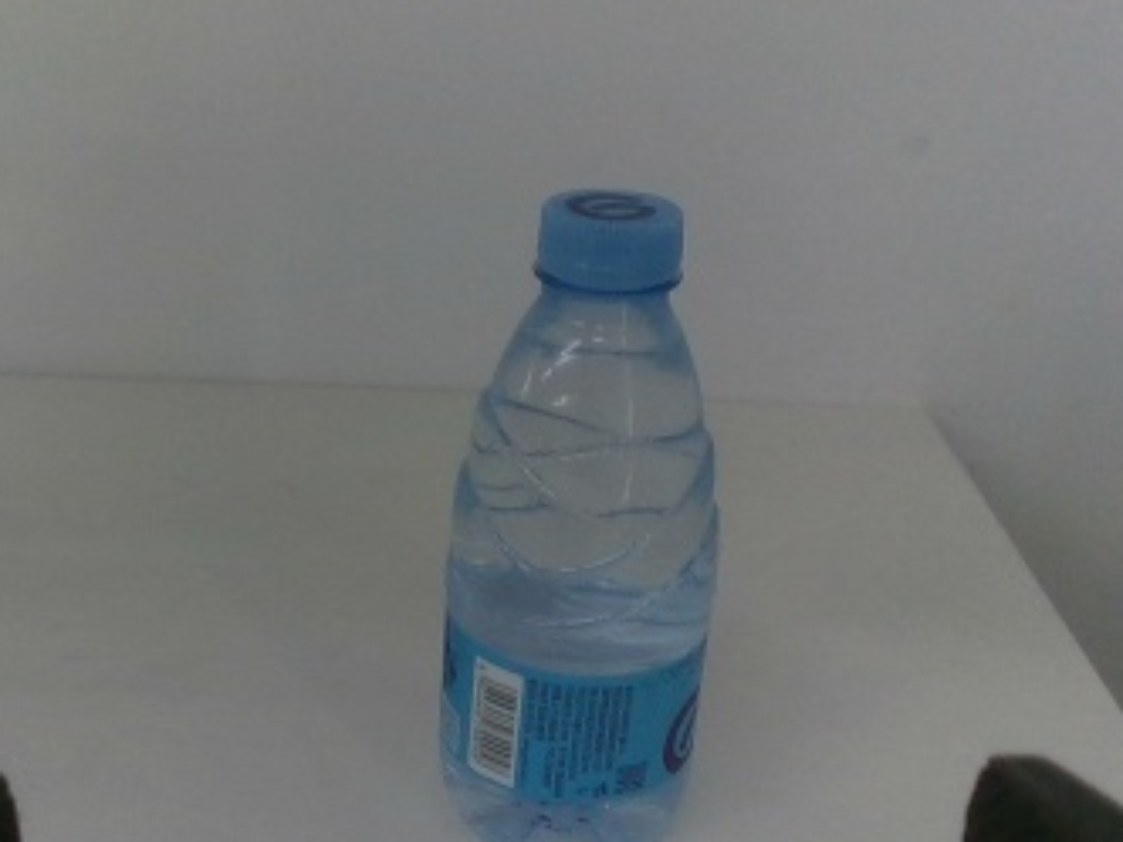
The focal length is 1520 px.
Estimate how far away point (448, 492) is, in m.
0.564
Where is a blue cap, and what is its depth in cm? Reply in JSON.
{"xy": [607, 231], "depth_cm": 32.6}
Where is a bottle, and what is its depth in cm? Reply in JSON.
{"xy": [586, 485], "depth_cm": 34.5}
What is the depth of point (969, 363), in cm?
62.7
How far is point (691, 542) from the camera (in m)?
0.356
